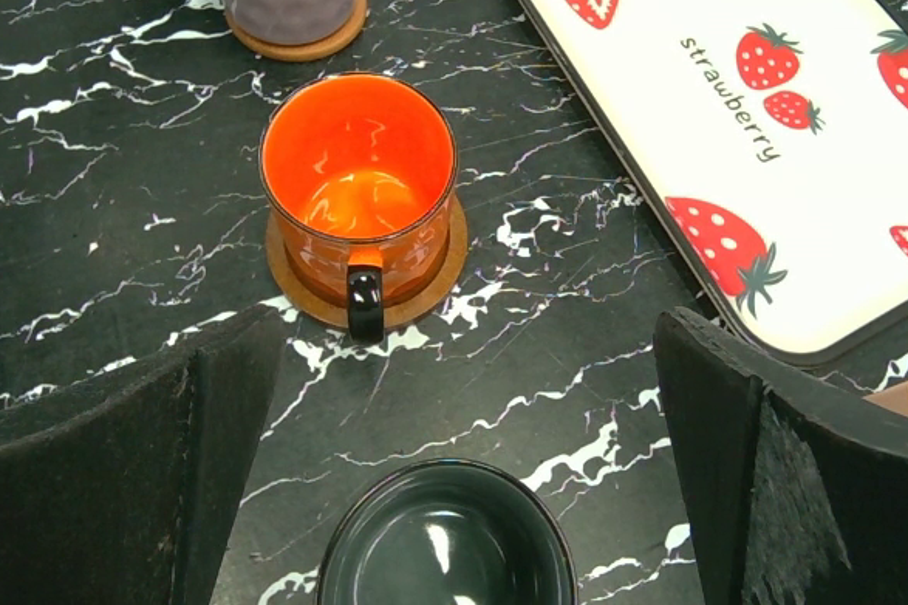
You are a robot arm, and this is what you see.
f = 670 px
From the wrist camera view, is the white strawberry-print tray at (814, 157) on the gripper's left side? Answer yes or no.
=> No.
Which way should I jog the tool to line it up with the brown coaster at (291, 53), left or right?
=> left
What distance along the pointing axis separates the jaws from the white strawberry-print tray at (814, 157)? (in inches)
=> 10
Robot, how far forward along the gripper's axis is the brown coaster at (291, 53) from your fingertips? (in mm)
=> 277
